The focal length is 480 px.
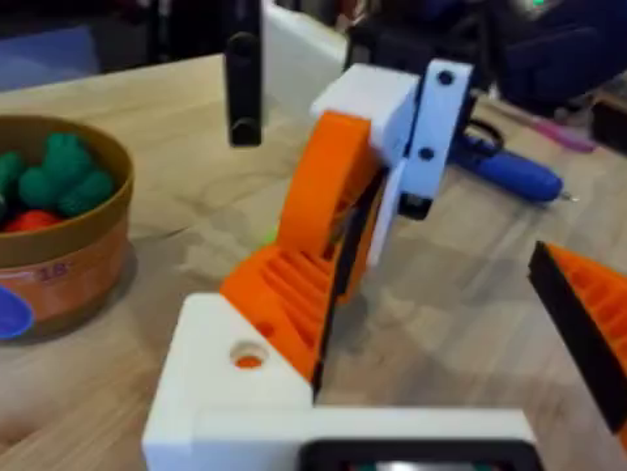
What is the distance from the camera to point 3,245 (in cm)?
24.7

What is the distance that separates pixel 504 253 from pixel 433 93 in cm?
34.7

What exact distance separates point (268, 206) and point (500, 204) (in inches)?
11.95

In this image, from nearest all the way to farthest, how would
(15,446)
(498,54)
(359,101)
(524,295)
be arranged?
(359,101) → (15,446) → (498,54) → (524,295)

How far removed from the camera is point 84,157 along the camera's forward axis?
0.320 m

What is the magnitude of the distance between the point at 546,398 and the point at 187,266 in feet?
1.000

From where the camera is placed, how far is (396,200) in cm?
25.4

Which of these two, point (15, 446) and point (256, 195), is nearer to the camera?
point (15, 446)

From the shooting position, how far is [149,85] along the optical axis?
64.8 cm

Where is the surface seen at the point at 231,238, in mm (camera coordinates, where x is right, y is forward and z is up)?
(-75, 437, -3)

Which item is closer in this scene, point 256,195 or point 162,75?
point 256,195

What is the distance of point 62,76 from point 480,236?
146.0cm

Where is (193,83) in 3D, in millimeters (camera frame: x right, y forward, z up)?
(-173, 688, 220)

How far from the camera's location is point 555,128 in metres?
0.835

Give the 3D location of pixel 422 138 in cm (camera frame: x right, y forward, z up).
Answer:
(5.3, 23.2, 4.7)

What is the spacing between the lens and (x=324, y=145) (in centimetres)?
16.8

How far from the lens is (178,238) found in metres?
0.421

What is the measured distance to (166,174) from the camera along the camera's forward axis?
1.619ft

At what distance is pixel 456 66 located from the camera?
0.207 metres

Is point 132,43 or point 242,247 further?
point 132,43

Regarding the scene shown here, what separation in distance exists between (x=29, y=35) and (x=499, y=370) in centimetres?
158.7

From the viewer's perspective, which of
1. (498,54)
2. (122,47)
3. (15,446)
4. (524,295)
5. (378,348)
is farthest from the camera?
(122,47)

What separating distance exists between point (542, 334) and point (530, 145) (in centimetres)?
44.8
